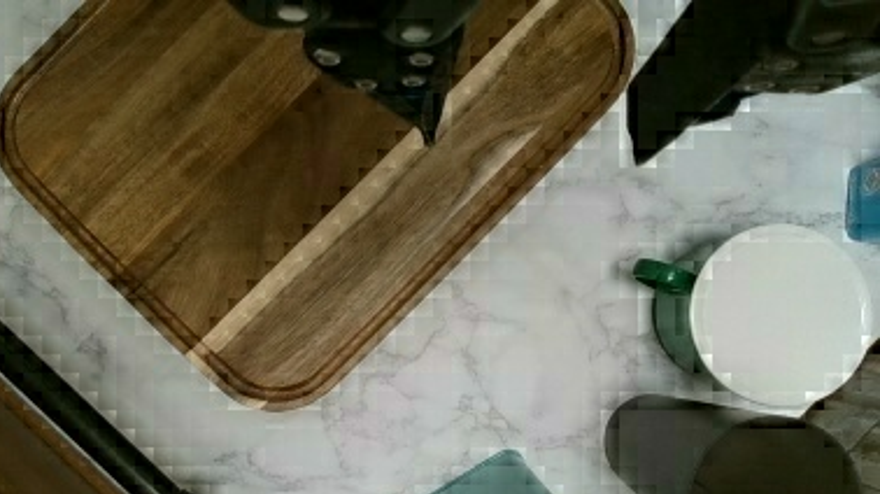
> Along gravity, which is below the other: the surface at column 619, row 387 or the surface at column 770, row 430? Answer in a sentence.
Of the surface at column 619, row 387 and the surface at column 770, row 430, the surface at column 619, row 387 is lower.
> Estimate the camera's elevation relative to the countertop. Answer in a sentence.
The camera is 52.5 cm above the countertop.
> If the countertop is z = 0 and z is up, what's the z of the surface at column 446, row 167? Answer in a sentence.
The surface at column 446, row 167 is 1.6 cm above the countertop.
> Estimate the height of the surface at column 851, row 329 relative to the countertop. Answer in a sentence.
The surface at column 851, row 329 is 7.6 cm above the countertop.
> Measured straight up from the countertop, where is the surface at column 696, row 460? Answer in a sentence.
Relative to the countertop, the height of the surface at column 696, row 460 is 13.8 cm.
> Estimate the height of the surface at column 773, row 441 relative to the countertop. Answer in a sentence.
Measured up from the countertop, the surface at column 773, row 441 is at 14.9 cm.
